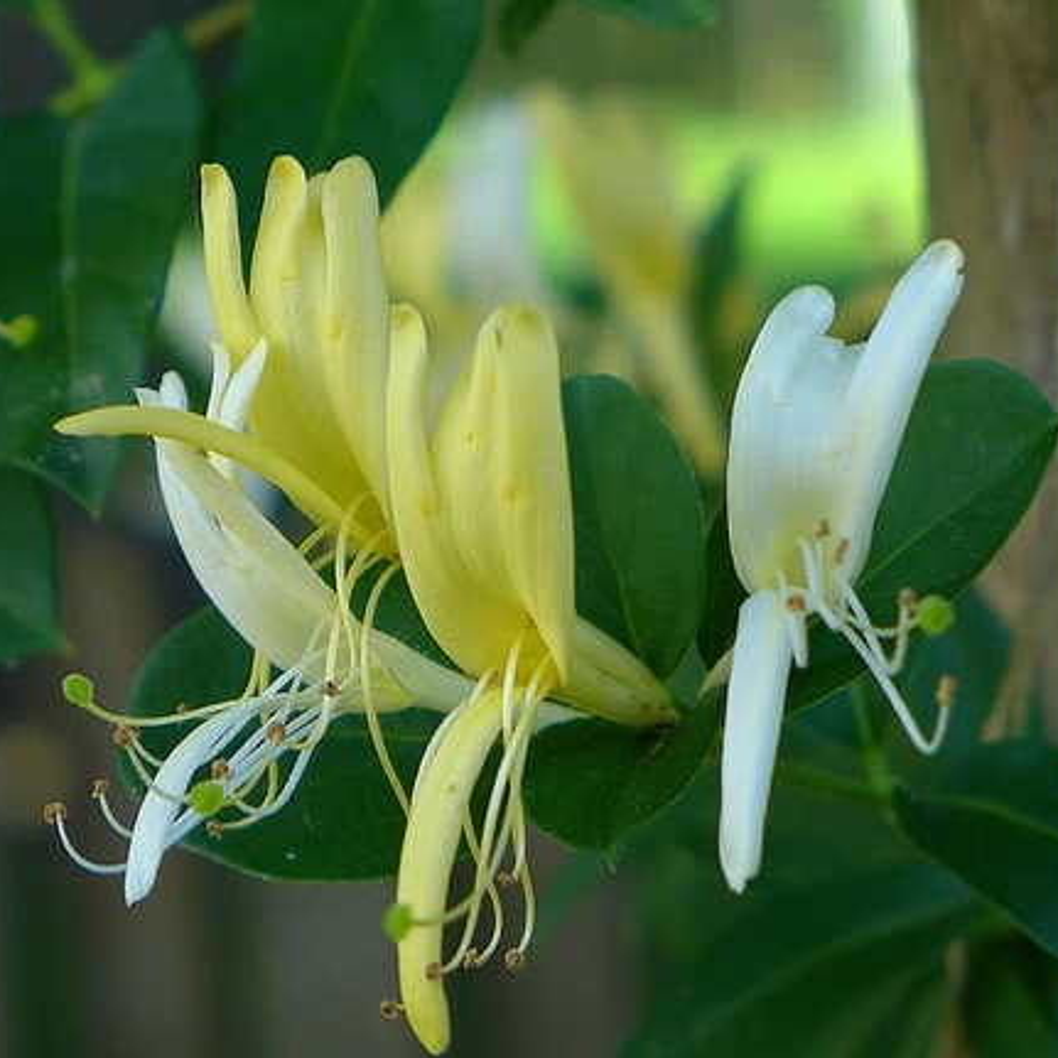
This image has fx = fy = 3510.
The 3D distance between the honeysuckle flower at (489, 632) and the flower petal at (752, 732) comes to 1.6 cm.
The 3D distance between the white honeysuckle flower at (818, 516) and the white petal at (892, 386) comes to 0.8 cm.
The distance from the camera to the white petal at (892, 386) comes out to 17.3 cm.
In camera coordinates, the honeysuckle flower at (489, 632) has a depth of 18.0 cm.
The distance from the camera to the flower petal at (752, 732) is 17.2 cm.
